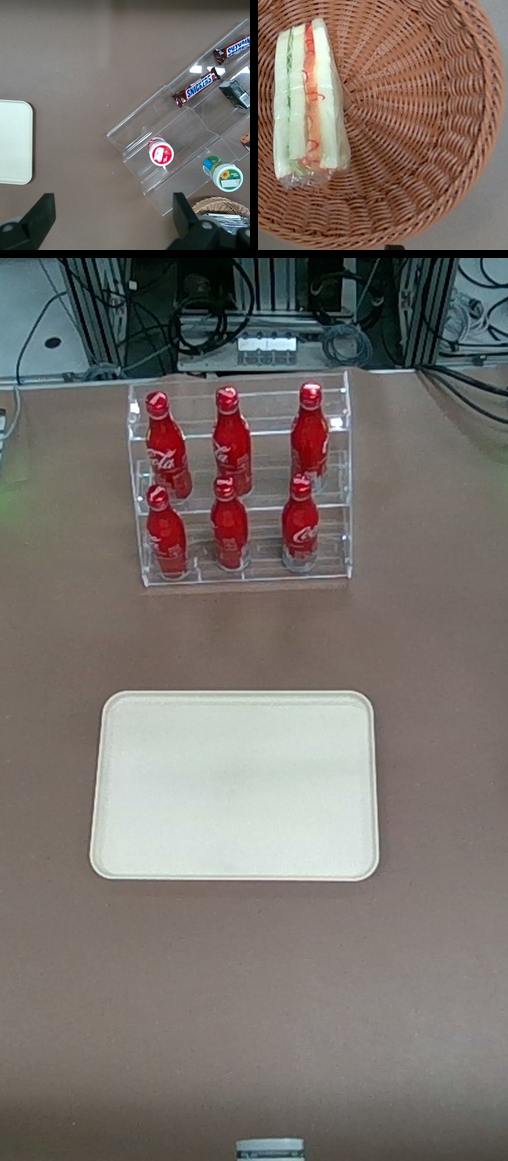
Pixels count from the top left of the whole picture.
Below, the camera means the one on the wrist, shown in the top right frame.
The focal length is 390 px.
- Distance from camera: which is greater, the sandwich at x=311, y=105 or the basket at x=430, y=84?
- The more distant is the basket.
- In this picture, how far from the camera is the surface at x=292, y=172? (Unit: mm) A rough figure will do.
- The camera is 289 mm from the surface at x=292, y=172.
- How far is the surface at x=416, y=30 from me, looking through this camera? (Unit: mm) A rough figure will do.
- Estimated at 382 mm.
